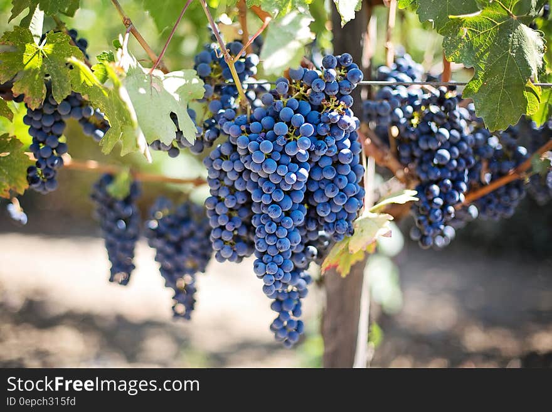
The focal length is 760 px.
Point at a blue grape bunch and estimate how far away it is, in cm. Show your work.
Location: (291, 184)
Opposite edges: (276, 337), (329, 56)
Size in the image = √((329 − 276)² + (337 − 56)²) = 286 px
Real size ≈ 26.6 cm
Depth = focal length × real size / size in the image = 760 × 26.6 / 286 = 70.7 cm
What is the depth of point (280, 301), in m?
0.752
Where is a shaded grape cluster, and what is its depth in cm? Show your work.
Location: (436, 161)
Opposite edges: (435, 91), (438, 248)
Size in the image = √((438 − 435)² + (248 − 91)²) = 157 px
Real size ≈ 17.1 cm
Depth = focal length × real size / size in the image = 760 × 17.1 / 157 = 82.8 cm
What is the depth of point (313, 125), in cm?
70.3
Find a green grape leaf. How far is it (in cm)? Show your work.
Location: (111, 108)
Opposite edges: (73, 58), (148, 160)
Size in the image = √((148 − 73)² + (160 − 58)²) = 127 px
Real size ≈ 11.6 cm
Depth = focal length × real size / size in the image = 760 × 11.6 / 127 = 69.4 cm
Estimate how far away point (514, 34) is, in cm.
71.2
